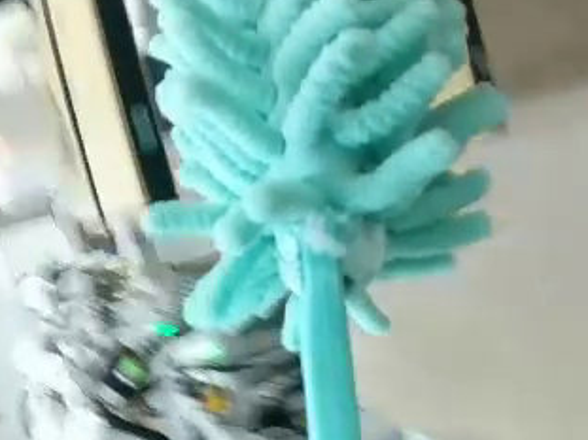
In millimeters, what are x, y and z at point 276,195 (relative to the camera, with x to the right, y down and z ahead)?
(-3, -5, 138)

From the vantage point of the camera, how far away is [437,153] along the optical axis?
0.133m

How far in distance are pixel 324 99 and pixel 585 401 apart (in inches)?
23.63

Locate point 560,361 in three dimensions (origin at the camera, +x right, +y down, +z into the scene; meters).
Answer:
(0.273, 0.140, 0.658)

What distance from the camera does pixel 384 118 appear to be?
137 mm

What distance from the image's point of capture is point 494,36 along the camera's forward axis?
625 mm

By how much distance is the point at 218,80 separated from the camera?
0.499ft

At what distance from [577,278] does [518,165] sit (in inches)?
4.94

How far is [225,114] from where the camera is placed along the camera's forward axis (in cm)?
15.0

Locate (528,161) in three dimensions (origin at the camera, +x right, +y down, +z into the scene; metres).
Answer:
(0.222, -0.060, 0.632)

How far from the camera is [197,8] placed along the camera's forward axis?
15.6 cm

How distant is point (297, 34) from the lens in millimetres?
141

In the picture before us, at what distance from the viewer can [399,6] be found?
141mm

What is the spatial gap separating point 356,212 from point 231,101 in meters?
0.038

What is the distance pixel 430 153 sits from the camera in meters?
0.133
